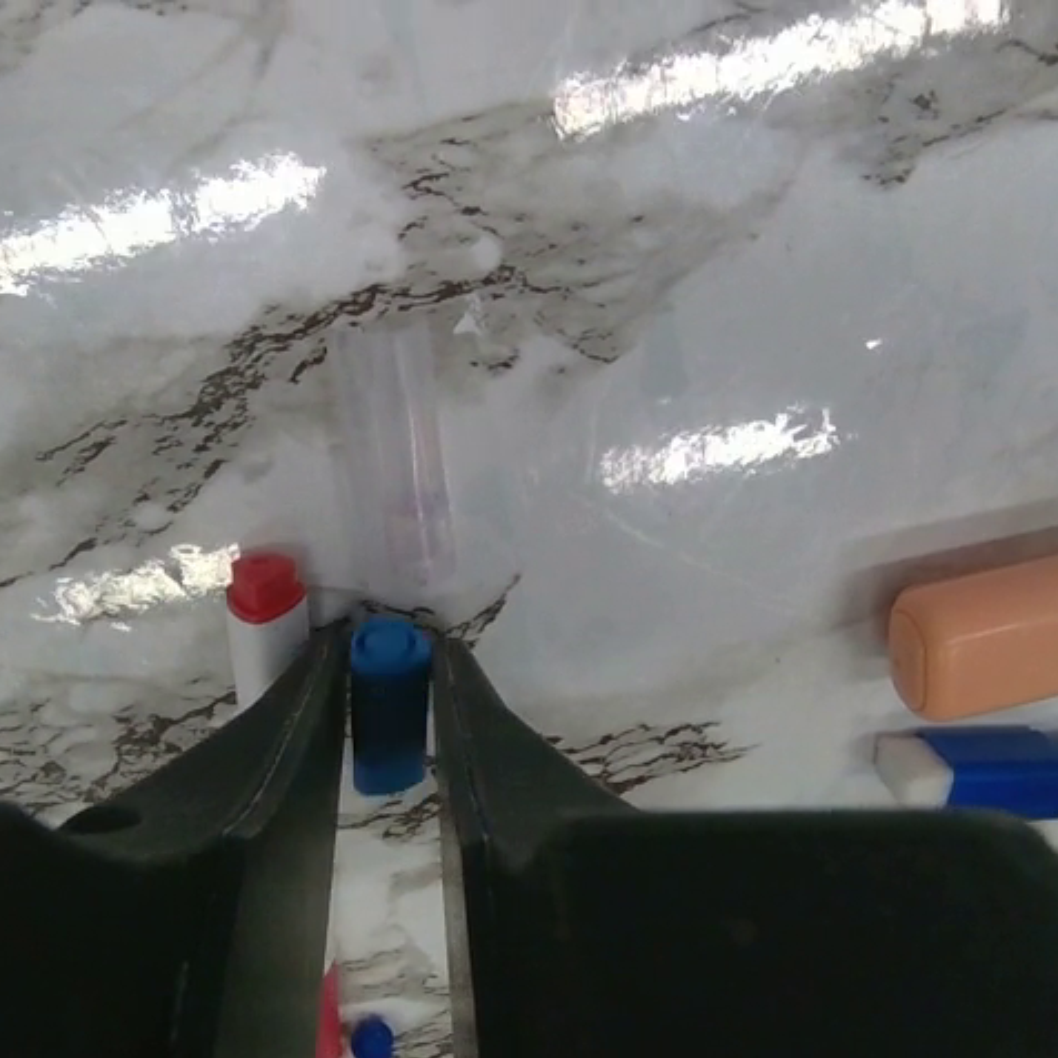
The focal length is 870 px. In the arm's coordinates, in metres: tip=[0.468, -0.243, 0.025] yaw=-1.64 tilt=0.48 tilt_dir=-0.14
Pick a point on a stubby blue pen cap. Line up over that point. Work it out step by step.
Stubby blue pen cap: pixel (390, 723)
Where the gripper would land: (391, 653)
Error right in the picture ~ 0.000 m
Error up in the picture ~ -0.006 m
Picture right, in the arm's axes = (cos(yaw), sin(yaw)) = (cos(-1.64), sin(-1.64)) = (-0.069, -0.998)
Picture up, in the arm's axes = (-sin(yaw), cos(yaw)) = (0.998, -0.069)
Move = error right * picture right + error up * picture up = 0.000 * (-0.069, -0.998) + (-0.006) * (0.998, -0.069) = (-0.006, 0.000) m
Target = tip + move = (0.468, -0.243) + (-0.006, 0.000) = (0.462, -0.243) m
Distance to move = sqrt((-0.006)**2 + 0.000**2) = 0.006 m
Lined up already (within 0.02 m)? 0.006 < 0.02, so yes
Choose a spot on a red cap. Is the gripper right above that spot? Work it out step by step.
Red cap: pixel (263, 592)
Where the gripper would land: (391, 653)
Error right in the picture ~ -0.019 m
Error up in the picture ~ 0.015 m
Picture right, in the arm's axes = (cos(yaw), sin(yaw)) = (cos(-1.64), sin(-1.64)) = (-0.069, -0.998)
Picture up, in the arm's axes = (-sin(yaw), cos(yaw)) = (0.998, -0.069)
Move = error right * picture right + error up * picture up = -0.019 * (-0.069, -0.998) + 0.015 * (0.998, -0.069) = (0.016, 0.018) m
Target = tip + move = (0.468, -0.243) + (0.016, 0.018) = (0.484, -0.225) m
Distance to move = sqrt(0.016**2 + 0.018**2) = 0.024 m
Lined up (within 0.02 m)? 0.024 >= 0.02, so no
